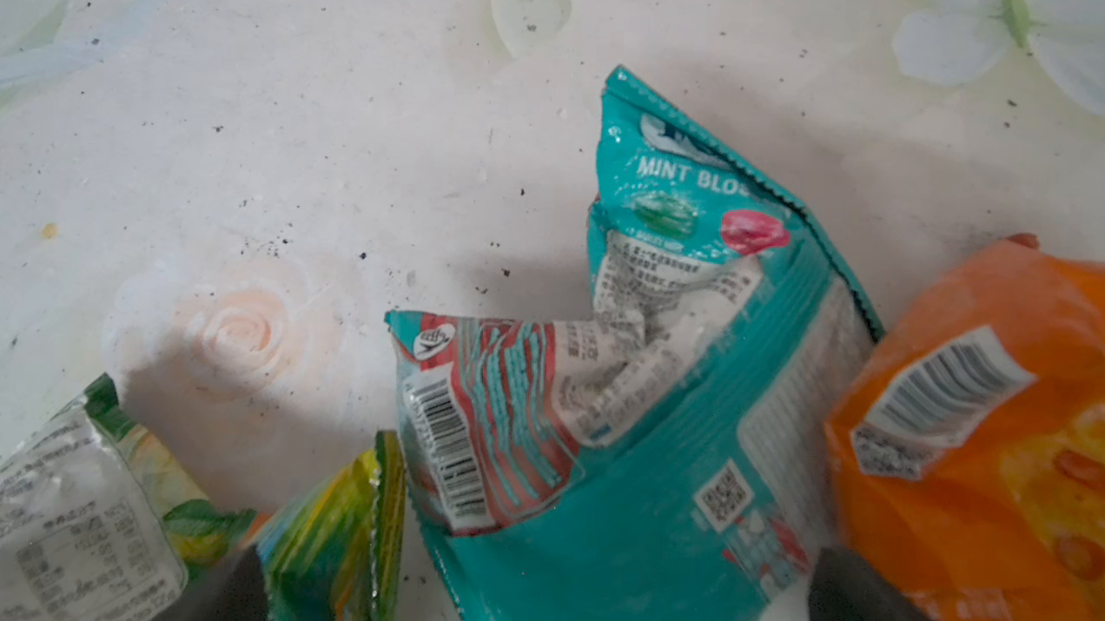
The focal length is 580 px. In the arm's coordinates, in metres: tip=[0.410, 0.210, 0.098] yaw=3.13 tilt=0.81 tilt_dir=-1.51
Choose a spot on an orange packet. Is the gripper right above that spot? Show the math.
Orange packet: at (1074, 465)
Where the gripper would land: (543, 555)
Error right in the image ≈ 0.114 m
Error up in the image ≈ 0.016 m
Image right, in the arm's axes = (cos(yaw), sin(yaw)) = (cos(3.13), sin(3.13)) = (-1.000, 0.012)
Image up, in the arm's axes = (-sin(yaw), cos(yaw)) = (-0.012, -1.000)
Move = error right × image right + error up × image up = 0.114 × (-1.000, 0.012) + 0.016 × (-0.012, -1.000) = (-0.114, -0.015) m
Target = tip + move = (0.410, 0.210) + (-0.114, -0.015) = (0.296, 0.195) m
Length of the move = √((-0.114)² + (-0.015)²) = 0.115 m
Lined up (within 0.02 m)? 0.115 ≥ 0.02, so no
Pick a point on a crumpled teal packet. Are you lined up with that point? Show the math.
Crumpled teal packet: at (622, 511)
Where the gripper would land: (543, 555)
Error right in the image ≈ 0.017 m
Error up in the image ≈ 0.008 m
Image right, in the arm's axes = (cos(yaw), sin(yaw)) = (cos(3.13), sin(3.13)) = (-1.000, 0.012)
Image up, in the arm's axes = (-sin(yaw), cos(yaw)) = (-0.012, -1.000)
Move = error right × image right + error up × image up = 0.017 × (-1.000, 0.012) + 0.008 × (-0.012, -1.000) = (-0.017, -0.008) m
Target = tip + move = (0.410, 0.210) + (-0.017, -0.008) = (0.393, 0.202) m
Length of the move = √((-0.017)² + (-0.008)²) = 0.019 m
Lined up (within 0.02 m)? 0.019 < 0.02, so yes
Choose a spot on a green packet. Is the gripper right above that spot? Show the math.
Green packet: at (18, 582)
Where the gripper would land: (543, 555)
Error right in the image ≈ -0.119 m
Error up in the image ≈ -0.006 m
Image right, in the arm's axes = (cos(yaw), sin(yaw)) = (cos(3.13), sin(3.13)) = (-1.000, 0.012)
Image up, in the arm's axes = (-sin(yaw), cos(yaw)) = (-0.012, -1.000)
Move = error right × image right + error up × image up = -0.119 × (-1.000, 0.012) + (-0.006) × (-0.012, -1.000) = (0.119, 0.005) m
Target = tip + move = (0.410, 0.210) + (0.119, 0.005) = (0.529, 0.215) m
Length of the move = √(0.119² + 0.005²) = 0.119 m
Lined up (within 0.02 m)? 0.119 ≥ 0.02, so no
